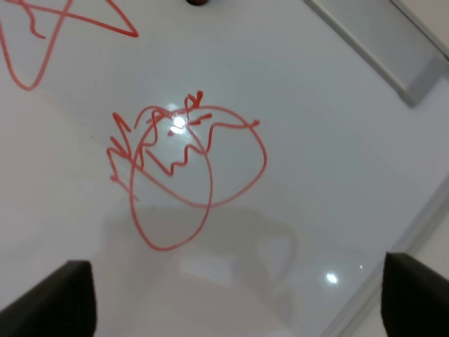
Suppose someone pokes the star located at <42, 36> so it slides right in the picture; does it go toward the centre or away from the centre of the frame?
toward the centre
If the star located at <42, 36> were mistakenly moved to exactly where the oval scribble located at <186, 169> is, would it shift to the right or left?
right
